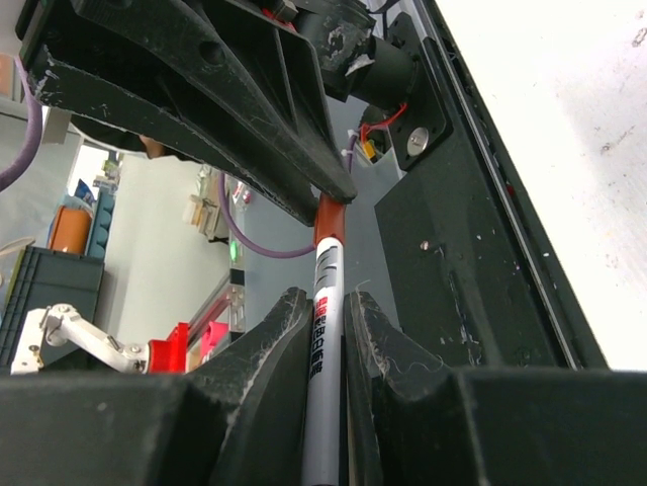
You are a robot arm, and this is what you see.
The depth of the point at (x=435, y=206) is 15.7 inches.
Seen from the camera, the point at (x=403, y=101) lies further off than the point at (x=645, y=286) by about 8.7 inches.
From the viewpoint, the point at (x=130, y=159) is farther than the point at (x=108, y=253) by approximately 14.5 inches.
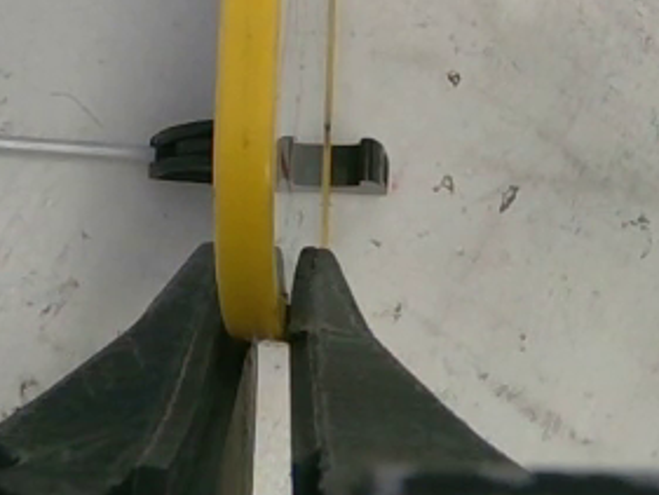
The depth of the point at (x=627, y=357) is 14.0 inches.
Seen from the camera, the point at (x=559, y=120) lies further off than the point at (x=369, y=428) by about 10.7 inches.
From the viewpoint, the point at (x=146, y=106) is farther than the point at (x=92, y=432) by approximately 8.8 inches.
